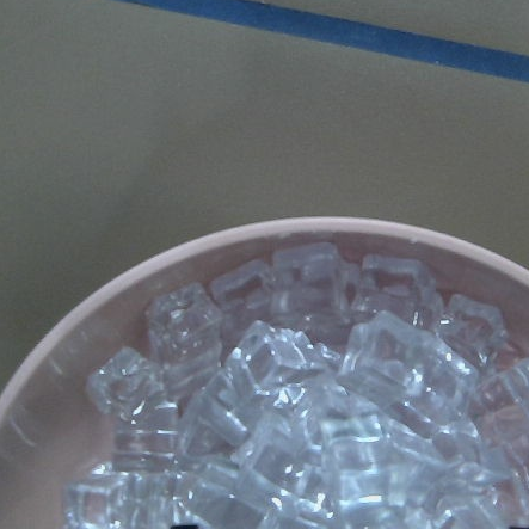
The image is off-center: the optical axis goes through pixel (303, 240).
> Suppose the camera sits at the origin with axes x right, y down, z forward. Where, in millimetres, is the ice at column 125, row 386?
(-62, 51, 192)
